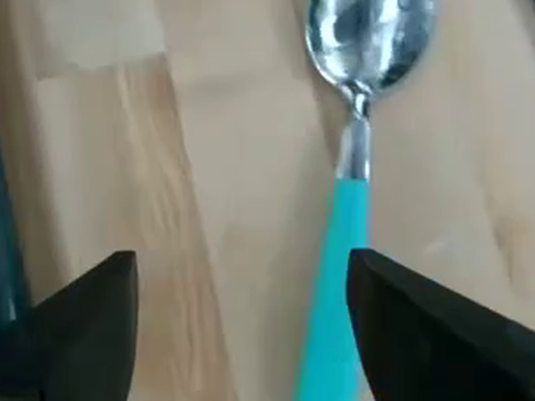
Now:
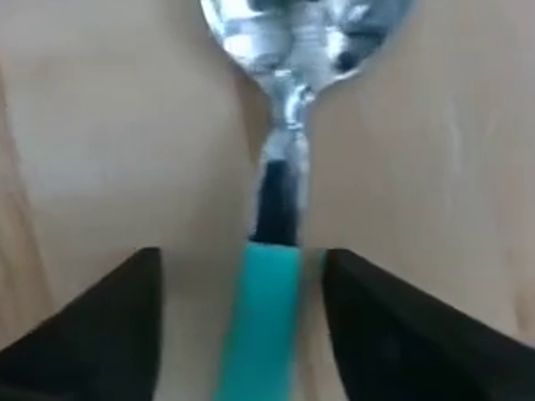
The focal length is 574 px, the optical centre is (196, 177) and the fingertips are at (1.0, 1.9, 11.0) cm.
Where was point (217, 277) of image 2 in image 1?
[308, 236]
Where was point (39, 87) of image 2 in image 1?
[197, 101]
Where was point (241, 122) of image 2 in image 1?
[322, 133]
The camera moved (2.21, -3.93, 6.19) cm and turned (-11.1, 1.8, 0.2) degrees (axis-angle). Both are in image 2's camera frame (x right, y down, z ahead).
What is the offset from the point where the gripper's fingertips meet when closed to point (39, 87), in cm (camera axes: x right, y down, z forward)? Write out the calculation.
Match in image 1: (197, 101)
Lens distortion: small
Corrected for the turn = (197, 101) rotated by (11.1, -1.8, -0.2) degrees = (178, -17)
Parallax in x = 178 - 39 = 139 px
Pixels from centre = 178 - 196 = -18 px
Depth = (focal length · move right - pixels from centre · move ahead) / parallax = (574 · 2.21 - (-18) · 6.19) / 139 = (1268.54 - (-111.42)) / 139 = 1379.96 / 139 = 9.9 cm
Right of the camera = (x - centre x) · depth / focal length = (39 - 196) · 9.9 / 574 = -2.7 cm
Down from the camera = (y - centre y) · depth / focal length = (87 - 177) · 9.9 / 574 = -1.6 cm
Offset = (right, down, depth) - fingertips = (-2.7, -1.6, 9.9) - (1.0, 1.9, 11.0) = (-3.7, -3.5, -1.1) cm
Would the fingertips close on that exact spot? no
